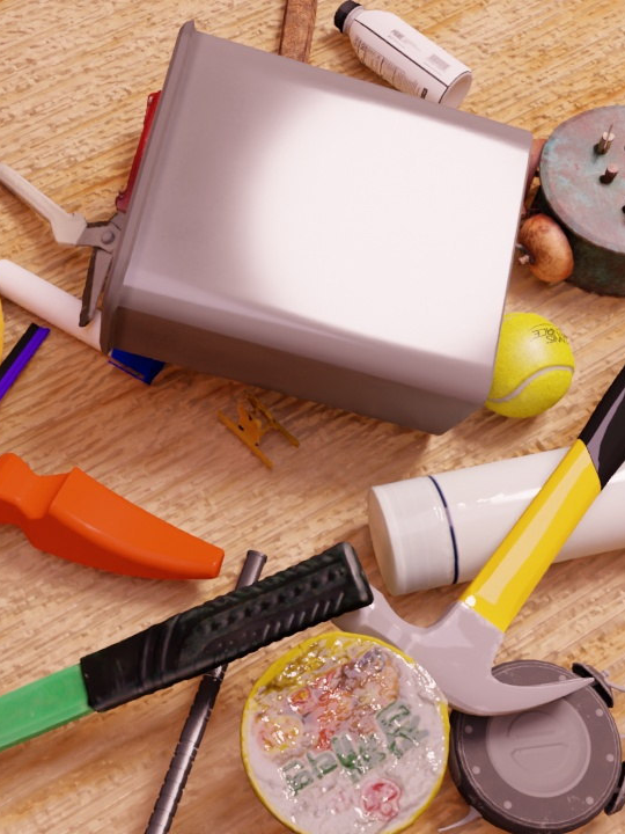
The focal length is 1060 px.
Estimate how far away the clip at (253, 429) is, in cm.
66.6
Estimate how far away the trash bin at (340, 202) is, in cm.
64.3
